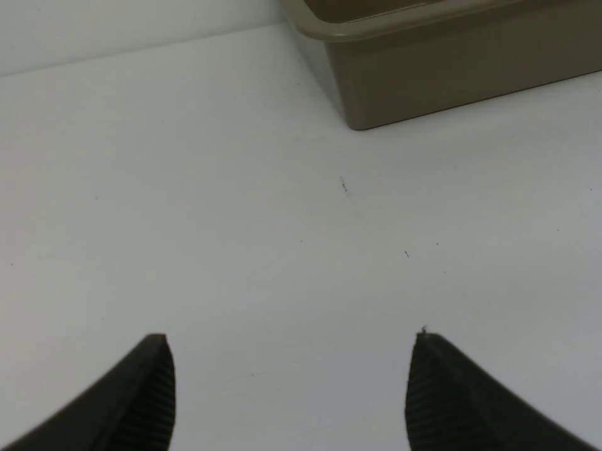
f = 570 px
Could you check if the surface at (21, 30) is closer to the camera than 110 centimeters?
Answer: Yes.
